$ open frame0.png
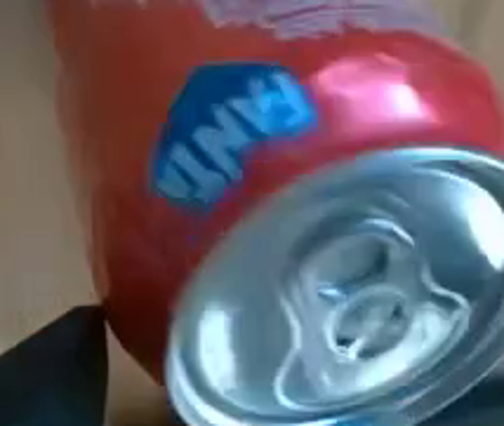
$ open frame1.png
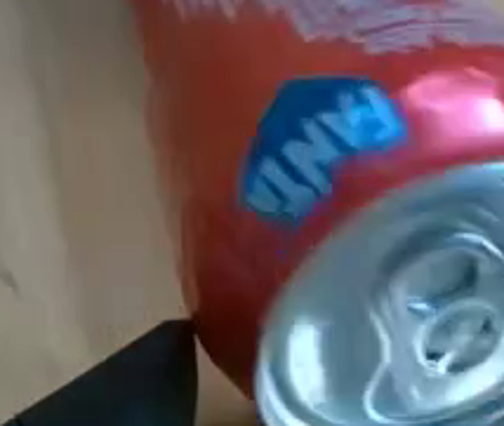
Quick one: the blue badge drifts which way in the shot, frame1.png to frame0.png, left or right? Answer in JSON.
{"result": "left"}
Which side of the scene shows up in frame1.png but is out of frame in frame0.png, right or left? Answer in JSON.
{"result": "left"}
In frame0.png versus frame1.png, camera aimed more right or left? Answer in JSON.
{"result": "right"}
